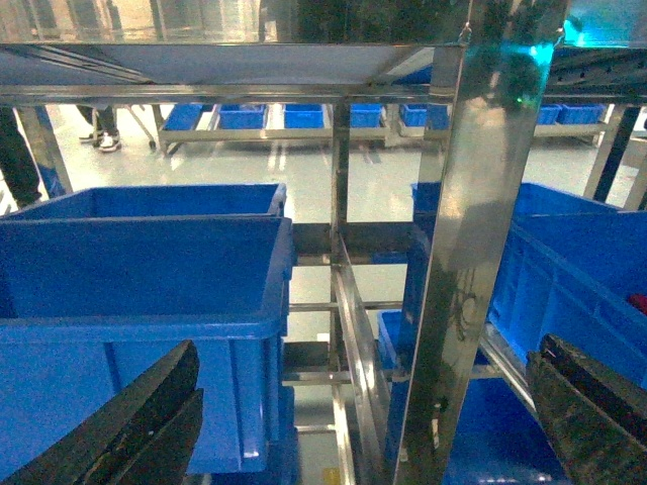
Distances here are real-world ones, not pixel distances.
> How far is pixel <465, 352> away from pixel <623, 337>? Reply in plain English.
distance from pixel <465, 352> to pixel <623, 337> is roughly 0.212 meters
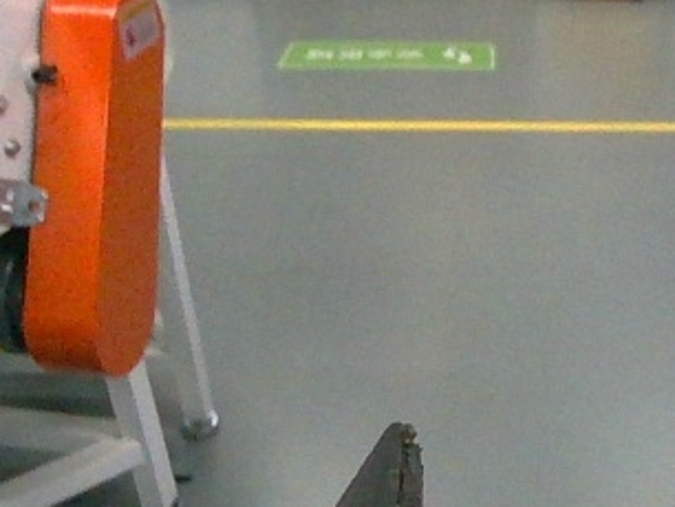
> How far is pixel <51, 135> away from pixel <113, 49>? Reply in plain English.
distance from pixel <51, 135> to pixel <113, 49> is roughly 0.115 meters
